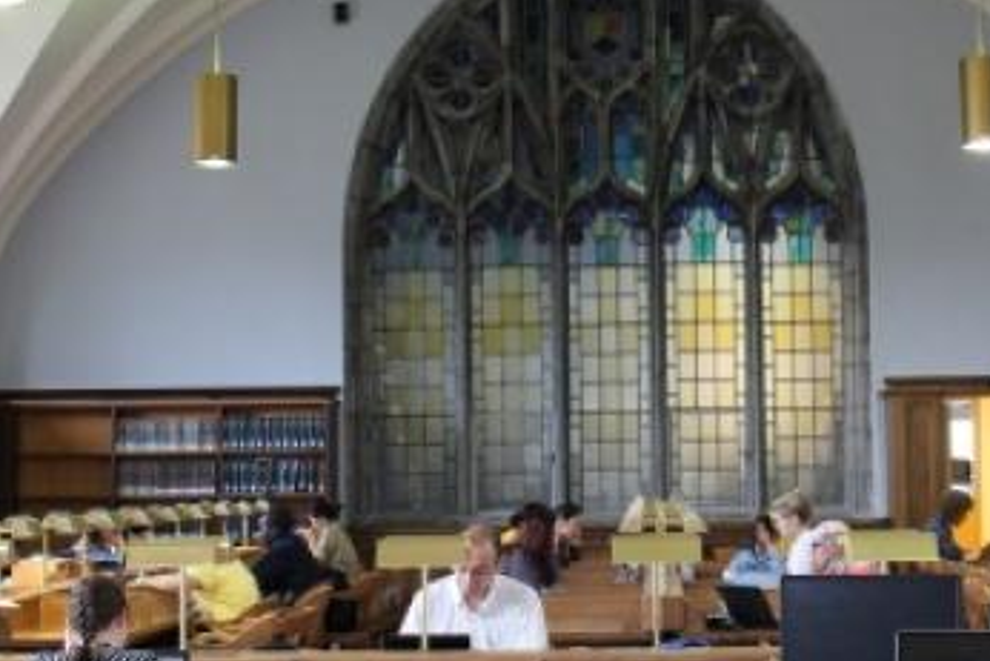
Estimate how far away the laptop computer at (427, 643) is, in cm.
723.0
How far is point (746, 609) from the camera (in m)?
8.61
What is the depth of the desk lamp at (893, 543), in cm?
751.6
